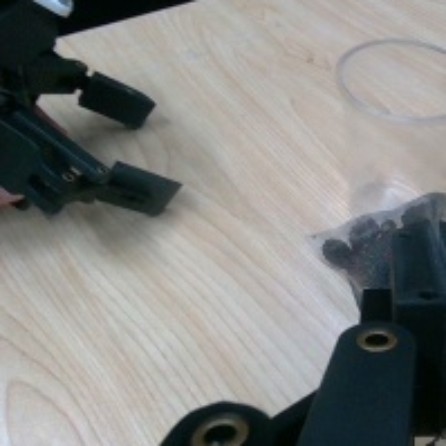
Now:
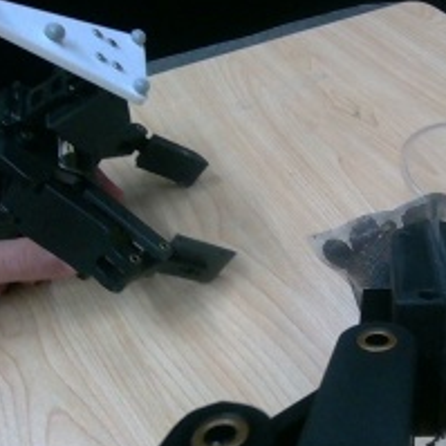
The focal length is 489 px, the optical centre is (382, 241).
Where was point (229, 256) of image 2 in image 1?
[175, 187]
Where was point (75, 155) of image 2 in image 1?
[0, 73]
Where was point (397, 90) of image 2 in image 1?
[352, 38]
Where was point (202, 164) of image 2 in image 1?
[149, 105]
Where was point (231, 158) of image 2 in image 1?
[182, 101]
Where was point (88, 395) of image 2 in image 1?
[30, 322]
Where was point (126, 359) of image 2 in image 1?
[70, 288]
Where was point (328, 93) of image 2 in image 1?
[281, 40]
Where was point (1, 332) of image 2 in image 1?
out of view
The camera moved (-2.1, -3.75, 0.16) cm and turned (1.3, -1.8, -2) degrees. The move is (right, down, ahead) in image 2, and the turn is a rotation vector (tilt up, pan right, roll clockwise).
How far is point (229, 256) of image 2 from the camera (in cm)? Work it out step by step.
In image 1: (175, 187)
Lens distortion: small
With the camera's turn undone = (175, 187) rotated by (-1.3, 1.8, 2) degrees = (195, 192)
Shift in y = 192 − 256 = -64 px
Pixels from centre = 192 − 241 = -49 px
Depth = (focal length × move down − pixels from centre × move ahead) ÷ shift = (489 × (-3.75) − (-49) × 0.16) ÷ (-64) = (-1833.75 − (-7.84)) ÷ (-64) = -1825.91 ÷ (-64) = 28.5 cm
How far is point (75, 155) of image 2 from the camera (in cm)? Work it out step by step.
In image 1: (0, 73)
Lens distortion: too large to triangulate
Depth ≈ 23.2 cm
